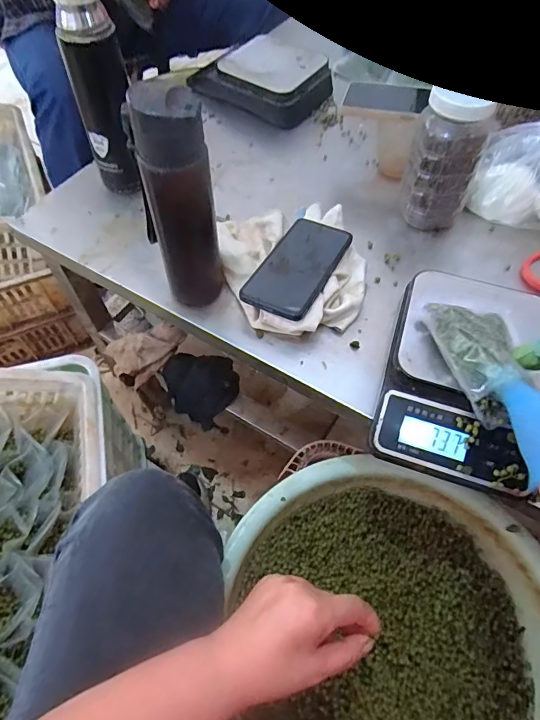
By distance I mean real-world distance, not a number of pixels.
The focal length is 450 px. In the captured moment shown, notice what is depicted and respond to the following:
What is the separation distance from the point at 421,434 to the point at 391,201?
0.366m

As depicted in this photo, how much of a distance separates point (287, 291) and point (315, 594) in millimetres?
296

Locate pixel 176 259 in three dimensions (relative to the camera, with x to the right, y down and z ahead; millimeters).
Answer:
(-101, -108, 489)

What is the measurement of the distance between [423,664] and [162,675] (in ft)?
1.070

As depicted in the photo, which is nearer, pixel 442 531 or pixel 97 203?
pixel 442 531

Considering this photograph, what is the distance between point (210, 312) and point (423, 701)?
1.574 ft

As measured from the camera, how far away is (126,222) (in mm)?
626

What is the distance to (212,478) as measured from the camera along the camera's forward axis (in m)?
0.877

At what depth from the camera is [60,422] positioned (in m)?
0.635

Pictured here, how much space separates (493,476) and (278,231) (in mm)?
365

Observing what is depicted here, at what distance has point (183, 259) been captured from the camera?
48.9 cm

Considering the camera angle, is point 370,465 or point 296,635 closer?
point 296,635

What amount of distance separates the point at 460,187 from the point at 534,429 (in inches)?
13.22

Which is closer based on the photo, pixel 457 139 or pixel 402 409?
pixel 402 409

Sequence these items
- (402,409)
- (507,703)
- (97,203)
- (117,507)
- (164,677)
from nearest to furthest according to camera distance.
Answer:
1. (164,677)
2. (117,507)
3. (402,409)
4. (507,703)
5. (97,203)

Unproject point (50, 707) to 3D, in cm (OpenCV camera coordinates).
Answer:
(-14.9, 23.7, 30.9)

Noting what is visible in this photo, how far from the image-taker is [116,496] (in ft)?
1.257

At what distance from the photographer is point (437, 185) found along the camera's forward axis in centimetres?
55.0

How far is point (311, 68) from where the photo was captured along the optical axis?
74.5 centimetres

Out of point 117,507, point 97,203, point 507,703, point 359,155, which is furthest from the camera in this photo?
point 359,155

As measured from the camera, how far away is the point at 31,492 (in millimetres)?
591

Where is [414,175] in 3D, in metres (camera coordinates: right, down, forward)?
(0.180, -0.230, 0.564)

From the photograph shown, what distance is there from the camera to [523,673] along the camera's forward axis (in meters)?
0.497
